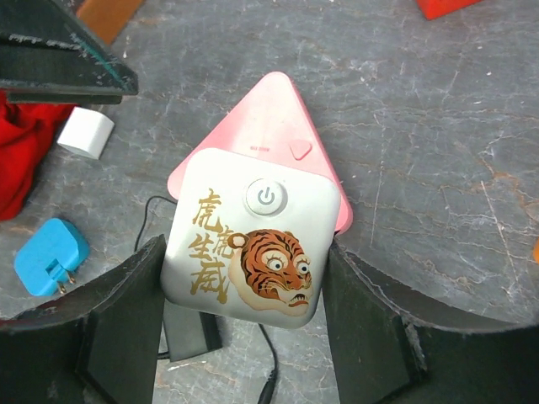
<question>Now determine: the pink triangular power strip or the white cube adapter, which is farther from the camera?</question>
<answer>The white cube adapter.</answer>
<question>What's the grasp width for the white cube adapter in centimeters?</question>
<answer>4.4 cm.</answer>
